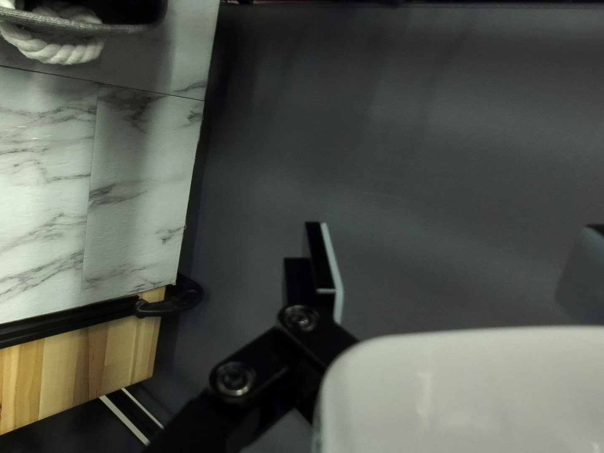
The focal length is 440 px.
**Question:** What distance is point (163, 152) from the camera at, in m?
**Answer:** 0.567 metres

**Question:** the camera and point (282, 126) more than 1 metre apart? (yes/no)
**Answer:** no

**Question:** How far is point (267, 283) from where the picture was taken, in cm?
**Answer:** 60.8 centimetres

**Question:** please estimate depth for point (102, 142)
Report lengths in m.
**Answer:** 0.495 metres

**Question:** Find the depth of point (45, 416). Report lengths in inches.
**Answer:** 21.8 inches

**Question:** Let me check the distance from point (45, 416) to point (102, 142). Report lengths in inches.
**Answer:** 14.6 inches

